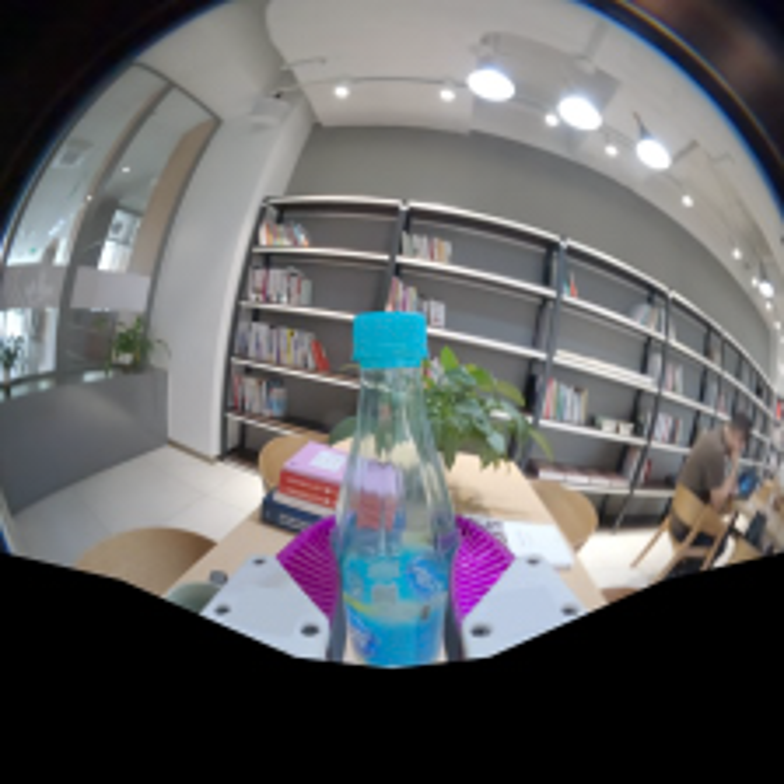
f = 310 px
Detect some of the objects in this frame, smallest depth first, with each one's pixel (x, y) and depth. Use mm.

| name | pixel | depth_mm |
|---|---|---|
| dark blue book | [274, 512] | 477 |
| red book | [292, 484] | 485 |
| open white book | [544, 540] | 536 |
| wooden chair | [572, 512] | 860 |
| wooden chair | [274, 453] | 891 |
| bookshelf | [526, 302] | 1987 |

